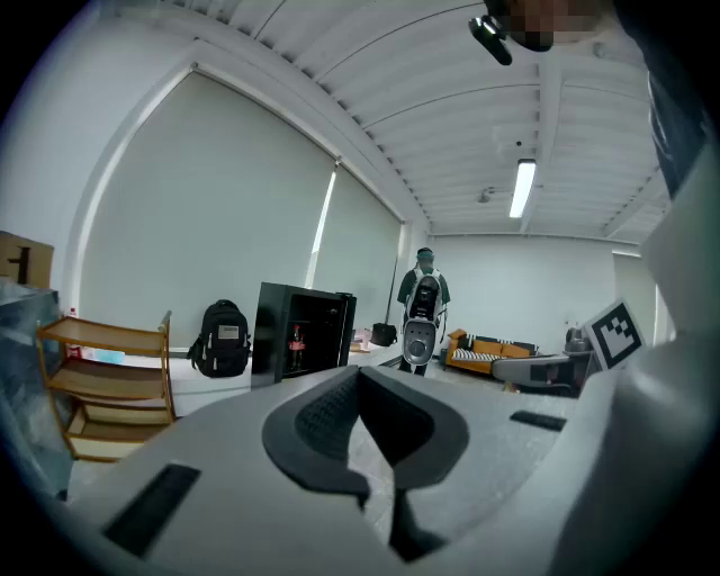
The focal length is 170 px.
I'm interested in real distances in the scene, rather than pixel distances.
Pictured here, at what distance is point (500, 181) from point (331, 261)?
8.448ft

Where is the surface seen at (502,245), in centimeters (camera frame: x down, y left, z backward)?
(-78.4, -289.1, -277.5)

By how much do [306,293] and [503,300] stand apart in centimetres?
354.3

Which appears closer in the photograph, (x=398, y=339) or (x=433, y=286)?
(x=433, y=286)

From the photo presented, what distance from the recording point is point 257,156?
1044mm

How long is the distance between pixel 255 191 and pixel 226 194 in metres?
0.229

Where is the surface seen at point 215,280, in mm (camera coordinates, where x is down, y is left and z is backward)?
(-27, 989, -965)

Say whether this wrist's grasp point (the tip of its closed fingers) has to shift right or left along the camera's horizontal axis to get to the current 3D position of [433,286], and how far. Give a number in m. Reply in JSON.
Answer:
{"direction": "right", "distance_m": 0.712}

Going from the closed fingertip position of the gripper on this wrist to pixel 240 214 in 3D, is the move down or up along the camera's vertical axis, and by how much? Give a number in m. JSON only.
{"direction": "up", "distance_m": 0.571}

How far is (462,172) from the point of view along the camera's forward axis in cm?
184.8

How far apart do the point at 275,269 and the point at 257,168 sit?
84.5cm

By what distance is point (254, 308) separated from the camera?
3.962ft

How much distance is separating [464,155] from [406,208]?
4.158ft

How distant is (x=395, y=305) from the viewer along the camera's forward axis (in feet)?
9.708

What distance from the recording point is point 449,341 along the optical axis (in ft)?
10.166

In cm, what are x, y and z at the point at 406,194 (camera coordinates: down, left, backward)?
(-148.4, -78.1, -252.4)

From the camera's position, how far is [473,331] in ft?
9.537

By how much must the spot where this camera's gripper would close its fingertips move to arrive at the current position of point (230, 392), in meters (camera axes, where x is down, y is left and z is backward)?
(0.656, 0.856, -0.735)

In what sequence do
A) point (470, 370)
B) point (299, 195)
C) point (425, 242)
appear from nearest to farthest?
point (299, 195) < point (470, 370) < point (425, 242)

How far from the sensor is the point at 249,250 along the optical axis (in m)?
1.137

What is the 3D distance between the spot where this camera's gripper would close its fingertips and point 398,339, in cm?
298.5

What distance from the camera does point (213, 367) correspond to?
2.542 ft

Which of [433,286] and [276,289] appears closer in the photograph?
[276,289]

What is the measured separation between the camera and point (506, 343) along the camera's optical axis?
241.6 centimetres

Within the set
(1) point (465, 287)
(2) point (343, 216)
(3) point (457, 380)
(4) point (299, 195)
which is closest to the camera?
(4) point (299, 195)

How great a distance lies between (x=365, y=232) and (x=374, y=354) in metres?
1.672

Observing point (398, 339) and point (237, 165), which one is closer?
point (237, 165)
